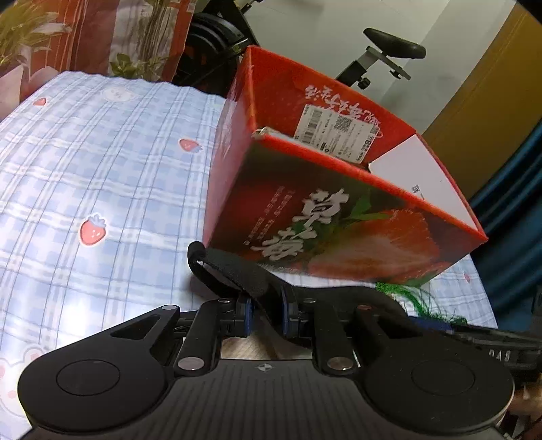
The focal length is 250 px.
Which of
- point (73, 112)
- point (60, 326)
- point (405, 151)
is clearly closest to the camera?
point (60, 326)

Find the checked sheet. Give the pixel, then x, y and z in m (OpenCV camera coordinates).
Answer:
(102, 162), at (-0.174, -0.071, 0.221)

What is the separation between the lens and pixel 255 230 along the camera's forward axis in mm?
178

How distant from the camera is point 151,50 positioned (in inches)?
21.86

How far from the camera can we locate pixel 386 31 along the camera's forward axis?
2.652ft

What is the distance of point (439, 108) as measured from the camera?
62.9 cm

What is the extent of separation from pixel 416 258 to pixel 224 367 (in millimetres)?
243

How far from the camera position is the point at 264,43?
958 millimetres

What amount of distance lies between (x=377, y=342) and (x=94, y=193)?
246 mm

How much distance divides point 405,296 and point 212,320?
290 mm

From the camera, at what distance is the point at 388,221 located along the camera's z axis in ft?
0.581

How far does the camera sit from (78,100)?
10.21 inches

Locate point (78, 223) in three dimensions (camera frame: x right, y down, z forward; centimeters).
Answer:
(-16.3, -0.6, 17.6)

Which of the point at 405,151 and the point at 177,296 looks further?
the point at 405,151

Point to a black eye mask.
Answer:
(237, 271)

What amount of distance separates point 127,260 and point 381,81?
131.6 centimetres

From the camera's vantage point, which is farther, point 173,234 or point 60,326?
point 173,234

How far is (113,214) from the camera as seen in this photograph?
196mm

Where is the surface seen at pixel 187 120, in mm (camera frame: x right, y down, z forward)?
(-109, -152, 319)
